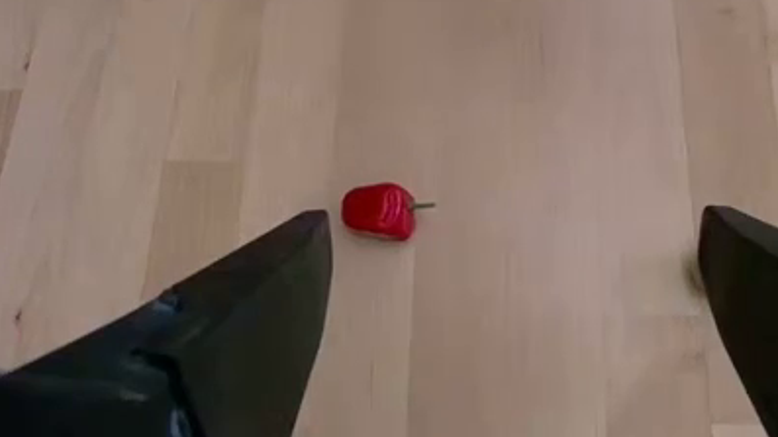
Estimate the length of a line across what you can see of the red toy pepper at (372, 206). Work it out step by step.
Actual size ≈ 3.7 cm
Opposite edges: (343, 199), (413, 217)
Size in the image = √((413 - 343)² + (217 - 199)²) = 72 px
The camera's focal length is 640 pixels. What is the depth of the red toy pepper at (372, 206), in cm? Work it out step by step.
Depth = focal length · actual size / size in the image = 640 · 3.7 / 72 = 32.9 cm
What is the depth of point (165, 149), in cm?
35.9
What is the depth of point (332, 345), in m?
0.320
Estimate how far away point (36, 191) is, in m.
0.357
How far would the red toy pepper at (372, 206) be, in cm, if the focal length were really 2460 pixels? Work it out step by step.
Depth = focal length · actual size / size in the image = 2460 · 3.7 / 72 = 126.4 cm
